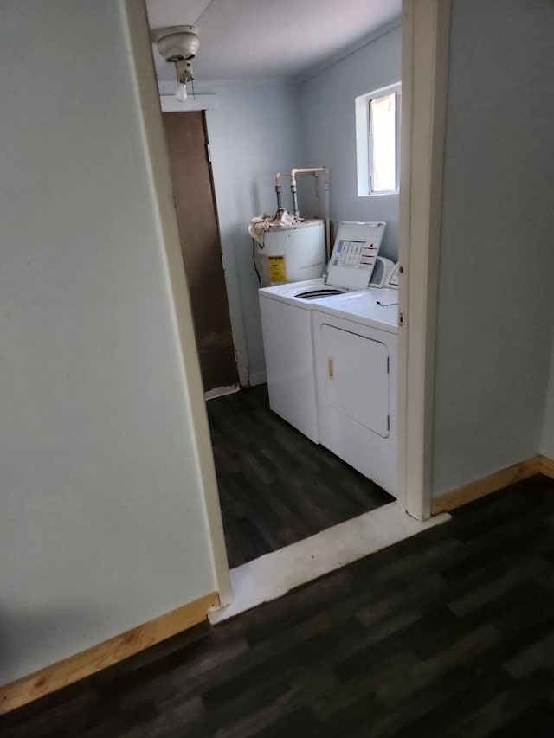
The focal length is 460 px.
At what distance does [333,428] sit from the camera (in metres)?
2.49

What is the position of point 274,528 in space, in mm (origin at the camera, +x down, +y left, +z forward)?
(707, 10, 2039)

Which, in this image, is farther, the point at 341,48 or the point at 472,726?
the point at 341,48

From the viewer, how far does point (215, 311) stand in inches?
135

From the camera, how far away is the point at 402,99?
5.05ft

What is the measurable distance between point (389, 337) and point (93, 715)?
5.36 ft

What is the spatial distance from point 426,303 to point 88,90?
121 centimetres

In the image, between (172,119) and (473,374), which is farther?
(172,119)

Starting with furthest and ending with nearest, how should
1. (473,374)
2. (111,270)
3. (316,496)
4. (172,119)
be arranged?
1. (172,119)
2. (316,496)
3. (473,374)
4. (111,270)

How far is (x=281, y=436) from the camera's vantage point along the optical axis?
284 cm

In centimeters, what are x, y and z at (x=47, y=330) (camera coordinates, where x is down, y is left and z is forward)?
(-10, 60, 120)

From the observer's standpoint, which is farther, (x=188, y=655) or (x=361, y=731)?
(x=188, y=655)

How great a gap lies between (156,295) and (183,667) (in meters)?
1.17

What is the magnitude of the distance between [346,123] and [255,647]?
2.83m

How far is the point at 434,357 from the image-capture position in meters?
1.75

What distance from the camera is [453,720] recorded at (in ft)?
4.07

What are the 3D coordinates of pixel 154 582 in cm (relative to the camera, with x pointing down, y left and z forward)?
(71, 40, 152)

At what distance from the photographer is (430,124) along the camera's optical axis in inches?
57.6

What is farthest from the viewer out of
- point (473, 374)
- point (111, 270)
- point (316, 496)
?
point (316, 496)

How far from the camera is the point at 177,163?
3.06 m

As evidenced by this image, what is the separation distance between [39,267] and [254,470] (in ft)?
5.39

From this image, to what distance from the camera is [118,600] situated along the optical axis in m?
1.48

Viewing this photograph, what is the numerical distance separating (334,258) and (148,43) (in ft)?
6.54
